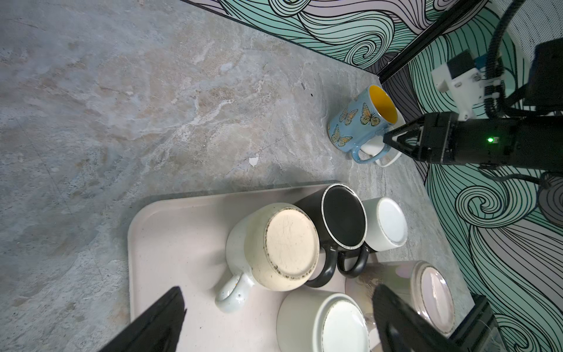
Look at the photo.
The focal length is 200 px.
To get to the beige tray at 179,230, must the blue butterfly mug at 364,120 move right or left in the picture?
left
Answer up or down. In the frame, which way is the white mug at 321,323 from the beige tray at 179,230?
down
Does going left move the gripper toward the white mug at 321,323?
no
